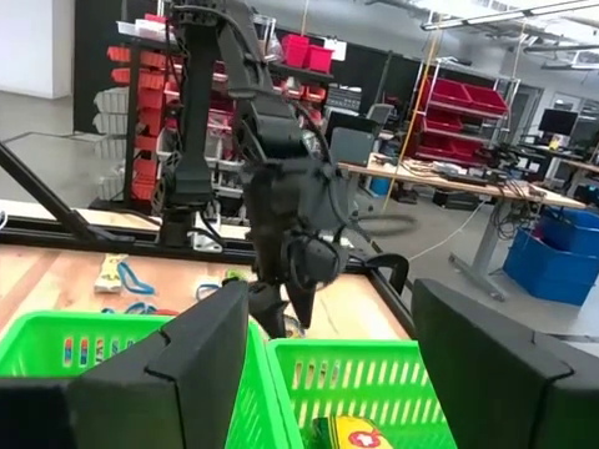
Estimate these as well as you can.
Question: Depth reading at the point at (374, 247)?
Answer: 3.28 meters.

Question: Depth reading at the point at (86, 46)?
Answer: 3.55 meters.

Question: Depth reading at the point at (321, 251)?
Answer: 0.43 meters.

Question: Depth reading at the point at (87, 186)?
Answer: 2.98 meters.

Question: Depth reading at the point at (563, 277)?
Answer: 2.98 meters.

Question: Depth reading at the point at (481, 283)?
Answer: 3.04 meters.

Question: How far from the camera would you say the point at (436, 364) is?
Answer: 0.09 meters.

